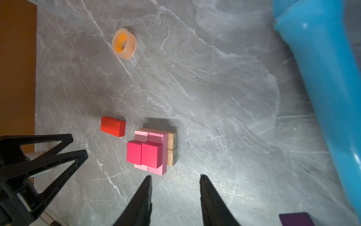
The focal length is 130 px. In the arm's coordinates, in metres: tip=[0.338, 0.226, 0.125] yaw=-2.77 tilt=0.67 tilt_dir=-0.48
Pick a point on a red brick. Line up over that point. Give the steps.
Red brick: at (113, 126)
Spot straight below the gripper: (208, 146)
Error right in the image ≈ -0.193 m
Error up in the image ≈ 0.022 m
Image right, in the arm's axes = (cos(yaw), sin(yaw)) = (cos(-2.77), sin(-2.77)) = (-0.932, -0.363)
Image up, in the arm's axes = (-sin(yaw), cos(yaw)) = (0.363, -0.932)
Move = error right × image right + error up × image up = -0.193 × (-0.932, -0.363) + 0.022 × (0.363, -0.932) = (0.188, 0.050) m
Target = tip + move = (0.338, 0.226) + (0.188, 0.050) = (0.526, 0.276) m
Length of the move = √(0.188² + 0.050²) = 0.195 m
Lined up to begin with (within 0.02 m)? 0.195 ≥ 0.02, so no
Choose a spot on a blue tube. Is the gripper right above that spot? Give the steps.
Blue tube: at (322, 88)
Spot straight below the gripper: (208, 146)
Error right in the image ≈ 0.112 m
Error up in the image ≈ 0.069 m
Image right, in the arm's axes = (cos(yaw), sin(yaw)) = (cos(-2.77), sin(-2.77)) = (-0.932, -0.363)
Image up, in the arm's axes = (-sin(yaw), cos(yaw)) = (0.363, -0.932)
Move = error right × image right + error up × image up = 0.112 × (-0.932, -0.363) + 0.069 × (0.363, -0.932) = (-0.079, -0.105) m
Target = tip + move = (0.338, 0.226) + (-0.079, -0.105) = (0.259, 0.121) m
Length of the move = √((-0.079)² + (-0.105)²) = 0.131 m
Lined up (within 0.02 m)? 0.131 ≥ 0.02, so no
